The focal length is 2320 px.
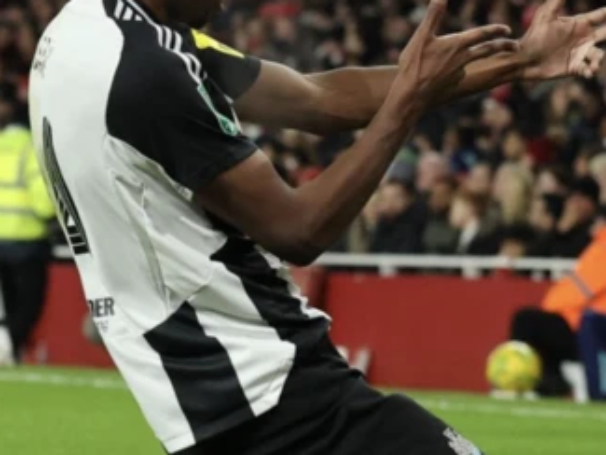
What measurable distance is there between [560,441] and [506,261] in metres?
5.67

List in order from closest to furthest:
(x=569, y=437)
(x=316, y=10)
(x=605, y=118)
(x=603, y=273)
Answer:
(x=569, y=437) → (x=603, y=273) → (x=605, y=118) → (x=316, y=10)

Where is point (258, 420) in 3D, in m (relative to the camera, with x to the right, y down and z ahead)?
(-0.09, 0.38, 4.60)

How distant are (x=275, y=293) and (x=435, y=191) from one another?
1303 cm

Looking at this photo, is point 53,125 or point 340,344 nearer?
point 53,125

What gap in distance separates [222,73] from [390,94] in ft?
2.55

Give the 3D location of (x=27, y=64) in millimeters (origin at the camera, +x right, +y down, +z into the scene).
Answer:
(-3187, -1885, 26889)

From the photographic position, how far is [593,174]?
1653 centimetres

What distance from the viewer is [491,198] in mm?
17500

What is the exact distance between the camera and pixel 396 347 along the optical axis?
661 inches

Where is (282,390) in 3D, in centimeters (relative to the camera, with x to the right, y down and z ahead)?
(-4, 32, 461)

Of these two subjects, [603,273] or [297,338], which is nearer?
[297,338]

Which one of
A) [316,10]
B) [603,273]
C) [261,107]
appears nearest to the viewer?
[261,107]

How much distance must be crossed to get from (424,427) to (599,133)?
13.6 metres

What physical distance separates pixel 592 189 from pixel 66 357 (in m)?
4.94

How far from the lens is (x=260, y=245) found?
4.57 metres

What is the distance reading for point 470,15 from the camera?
21531 mm

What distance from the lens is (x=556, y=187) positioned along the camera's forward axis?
55.7 feet

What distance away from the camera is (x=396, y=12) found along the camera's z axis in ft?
75.1

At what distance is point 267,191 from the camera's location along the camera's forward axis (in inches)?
176

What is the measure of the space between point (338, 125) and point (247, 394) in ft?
3.36

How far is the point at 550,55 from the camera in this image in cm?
491

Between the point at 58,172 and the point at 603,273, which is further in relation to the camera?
the point at 603,273
